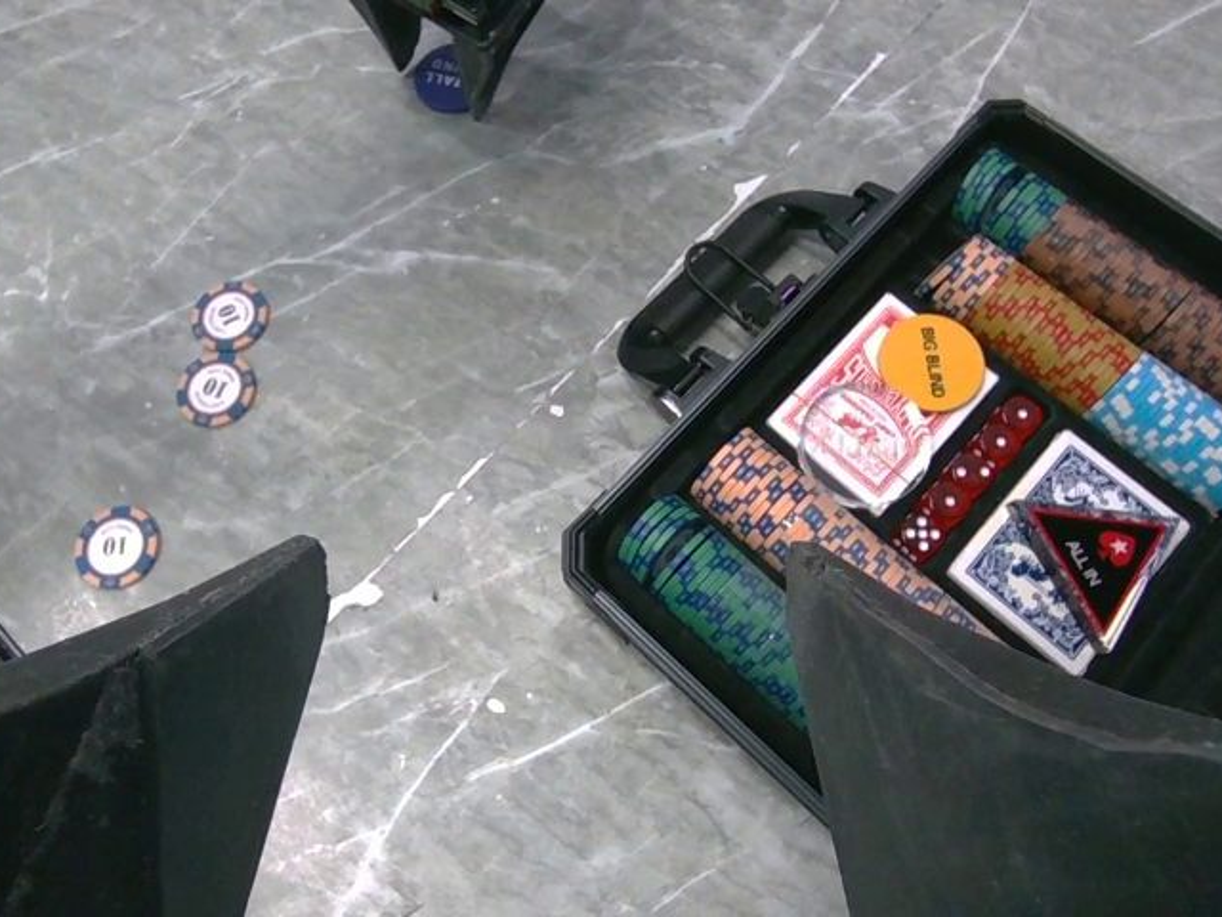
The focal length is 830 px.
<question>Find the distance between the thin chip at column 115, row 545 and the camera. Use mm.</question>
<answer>approximately 396mm</answer>
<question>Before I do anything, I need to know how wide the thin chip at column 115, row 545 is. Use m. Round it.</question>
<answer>approximately 0.04m</answer>
